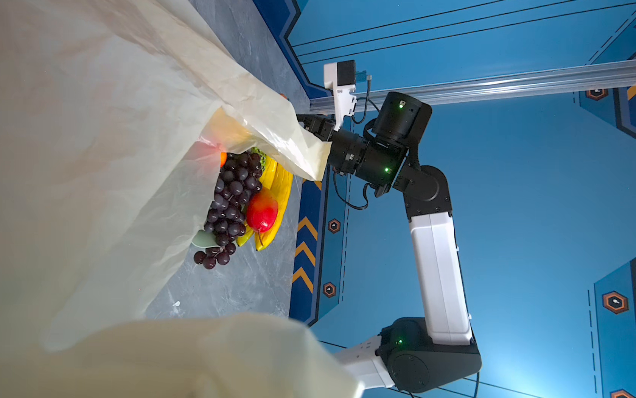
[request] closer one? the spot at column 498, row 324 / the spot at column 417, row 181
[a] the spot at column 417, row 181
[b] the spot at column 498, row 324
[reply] [a] the spot at column 417, row 181
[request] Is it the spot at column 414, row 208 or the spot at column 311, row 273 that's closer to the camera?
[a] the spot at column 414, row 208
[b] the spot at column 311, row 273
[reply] [a] the spot at column 414, row 208
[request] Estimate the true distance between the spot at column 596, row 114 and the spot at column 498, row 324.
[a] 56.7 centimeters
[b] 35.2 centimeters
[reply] [a] 56.7 centimeters
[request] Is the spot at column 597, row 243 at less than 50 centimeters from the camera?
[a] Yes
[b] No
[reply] [b] No
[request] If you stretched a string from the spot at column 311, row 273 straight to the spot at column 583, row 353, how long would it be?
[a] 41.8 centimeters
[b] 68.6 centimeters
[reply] [b] 68.6 centimeters
